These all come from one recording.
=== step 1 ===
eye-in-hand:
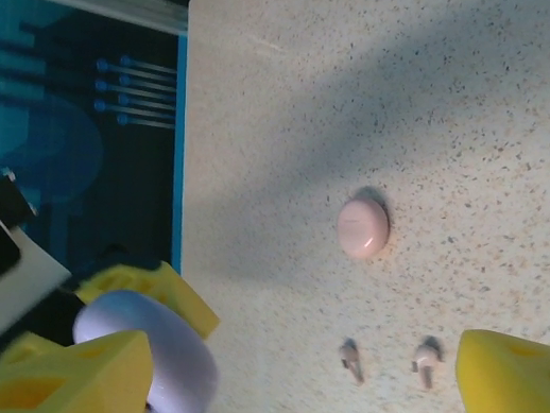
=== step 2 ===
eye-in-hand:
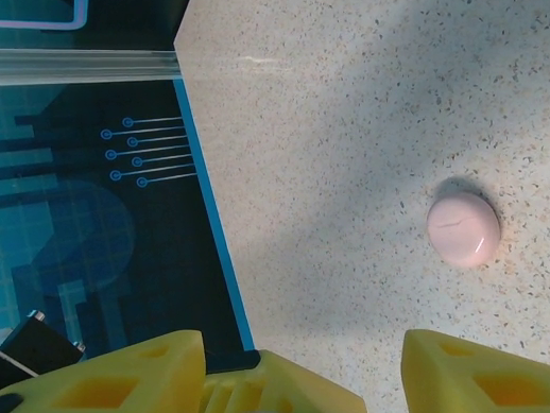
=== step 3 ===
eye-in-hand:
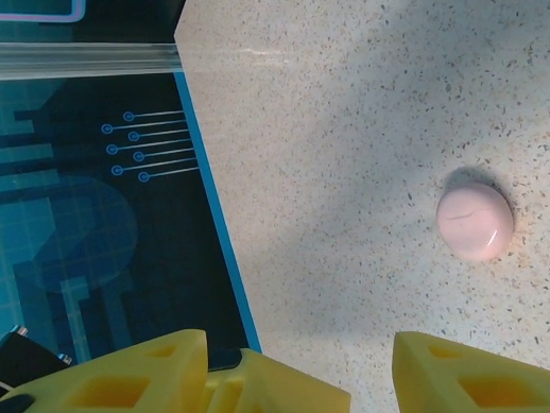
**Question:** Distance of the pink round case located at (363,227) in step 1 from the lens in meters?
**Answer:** That's 0.321 m.

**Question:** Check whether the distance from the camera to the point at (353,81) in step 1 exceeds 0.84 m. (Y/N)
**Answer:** N

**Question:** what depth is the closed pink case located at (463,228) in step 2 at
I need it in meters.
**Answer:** Somewhere near 0.254 m.

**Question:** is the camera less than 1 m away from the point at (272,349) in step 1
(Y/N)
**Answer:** Y

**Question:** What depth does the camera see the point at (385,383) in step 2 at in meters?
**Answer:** Around 0.381 m.

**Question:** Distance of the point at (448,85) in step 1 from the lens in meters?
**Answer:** Somewhere near 0.283 m.

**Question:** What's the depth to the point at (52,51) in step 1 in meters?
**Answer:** Looks like 0.709 m.

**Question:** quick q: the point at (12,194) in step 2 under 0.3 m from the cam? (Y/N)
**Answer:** N

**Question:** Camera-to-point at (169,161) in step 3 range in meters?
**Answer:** The camera is 0.738 m from the point at (169,161) in step 3.

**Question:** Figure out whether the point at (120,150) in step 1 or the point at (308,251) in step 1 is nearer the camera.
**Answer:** Closer: the point at (308,251) in step 1

